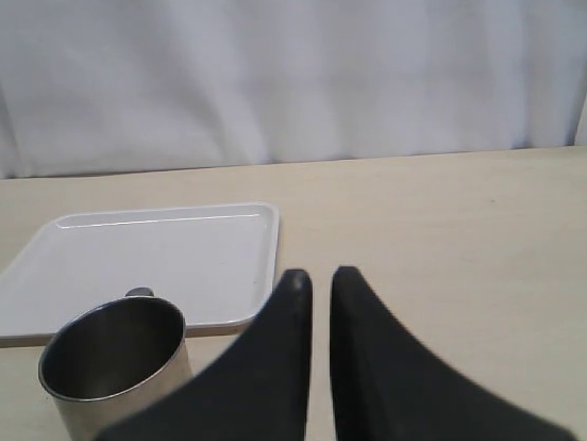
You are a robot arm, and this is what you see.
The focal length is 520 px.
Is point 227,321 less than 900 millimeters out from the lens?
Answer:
Yes.
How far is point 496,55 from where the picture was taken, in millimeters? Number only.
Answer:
642
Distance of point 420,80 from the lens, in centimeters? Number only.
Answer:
66.3
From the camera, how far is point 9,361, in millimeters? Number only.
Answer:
441
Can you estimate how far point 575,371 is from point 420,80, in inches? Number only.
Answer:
15.9
